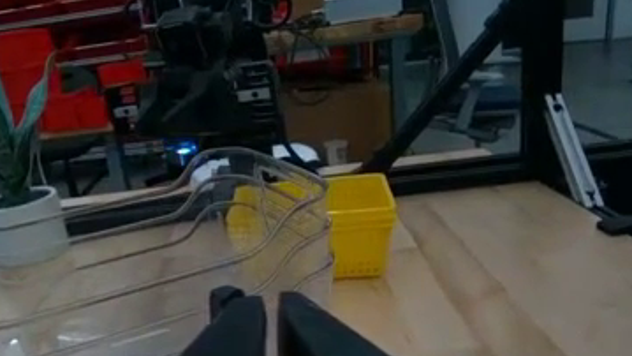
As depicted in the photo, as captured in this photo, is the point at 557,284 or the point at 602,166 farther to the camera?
the point at 602,166

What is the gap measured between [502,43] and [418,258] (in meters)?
0.35

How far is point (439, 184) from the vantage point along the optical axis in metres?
0.78

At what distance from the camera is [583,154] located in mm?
719

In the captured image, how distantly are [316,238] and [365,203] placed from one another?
0.995ft

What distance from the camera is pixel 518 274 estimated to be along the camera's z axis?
53.4 centimetres

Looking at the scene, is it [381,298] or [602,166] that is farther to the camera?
[602,166]

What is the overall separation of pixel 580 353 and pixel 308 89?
2.26m

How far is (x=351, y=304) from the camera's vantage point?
0.50 metres

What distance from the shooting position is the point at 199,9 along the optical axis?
1.764 feet

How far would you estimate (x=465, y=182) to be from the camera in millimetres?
783

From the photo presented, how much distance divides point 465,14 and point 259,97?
4.29 meters

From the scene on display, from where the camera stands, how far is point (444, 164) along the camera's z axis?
812 mm

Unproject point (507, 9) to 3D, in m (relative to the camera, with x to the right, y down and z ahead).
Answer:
(0.226, -0.200, 0.745)

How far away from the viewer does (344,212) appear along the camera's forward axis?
0.52 metres

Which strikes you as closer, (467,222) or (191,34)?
(191,34)

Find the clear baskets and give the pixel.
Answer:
(83,307)

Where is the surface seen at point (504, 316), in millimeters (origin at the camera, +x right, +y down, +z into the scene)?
(145, 109, 465)
